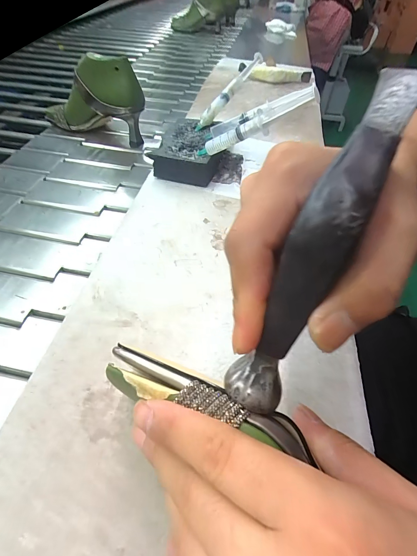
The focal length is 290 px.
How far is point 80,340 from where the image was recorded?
0.775ft

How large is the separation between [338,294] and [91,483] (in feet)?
0.60

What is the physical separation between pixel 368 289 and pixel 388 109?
8.6 centimetres

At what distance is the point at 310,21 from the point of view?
5.597 feet

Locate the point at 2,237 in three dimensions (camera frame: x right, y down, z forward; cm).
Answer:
(-27.6, -5.4, 38.7)

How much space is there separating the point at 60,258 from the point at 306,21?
6.837 feet

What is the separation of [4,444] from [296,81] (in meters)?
0.84

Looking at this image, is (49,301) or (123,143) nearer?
(49,301)

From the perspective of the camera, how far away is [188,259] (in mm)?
300

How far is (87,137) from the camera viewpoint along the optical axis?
58.7 centimetres

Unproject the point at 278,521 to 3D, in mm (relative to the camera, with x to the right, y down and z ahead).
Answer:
(21, 74, 88)

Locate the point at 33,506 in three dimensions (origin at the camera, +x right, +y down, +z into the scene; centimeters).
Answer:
(-10.2, 13.3, 16.9)

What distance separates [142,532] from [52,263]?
0.30 meters

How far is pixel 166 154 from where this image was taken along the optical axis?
37.0 cm

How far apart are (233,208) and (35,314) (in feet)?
0.84

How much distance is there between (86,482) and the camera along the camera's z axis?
178 millimetres

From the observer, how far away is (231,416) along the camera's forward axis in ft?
0.42

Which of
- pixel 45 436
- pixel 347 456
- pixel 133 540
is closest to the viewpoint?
pixel 347 456

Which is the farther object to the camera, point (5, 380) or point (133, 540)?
point (5, 380)

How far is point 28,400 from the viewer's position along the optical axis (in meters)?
0.21

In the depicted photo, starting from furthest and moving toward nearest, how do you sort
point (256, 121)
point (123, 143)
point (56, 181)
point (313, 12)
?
point (313, 12)
point (123, 143)
point (56, 181)
point (256, 121)

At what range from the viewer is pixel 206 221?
1.115 feet
